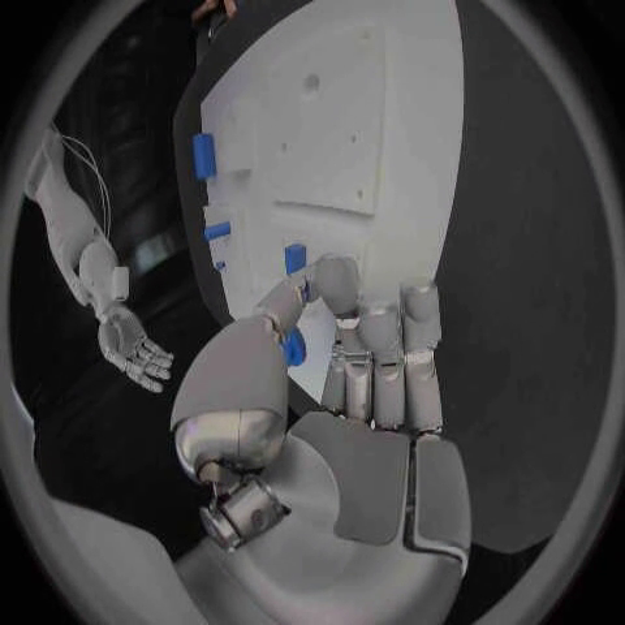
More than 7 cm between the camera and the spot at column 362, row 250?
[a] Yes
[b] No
a
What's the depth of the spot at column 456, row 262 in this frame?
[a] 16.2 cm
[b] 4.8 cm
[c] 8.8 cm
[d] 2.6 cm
c
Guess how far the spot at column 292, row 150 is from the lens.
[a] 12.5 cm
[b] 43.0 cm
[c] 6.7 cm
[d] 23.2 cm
a
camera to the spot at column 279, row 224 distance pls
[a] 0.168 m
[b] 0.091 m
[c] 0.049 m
a
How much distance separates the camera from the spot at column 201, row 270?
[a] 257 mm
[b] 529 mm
b
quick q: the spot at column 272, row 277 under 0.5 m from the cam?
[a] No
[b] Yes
b
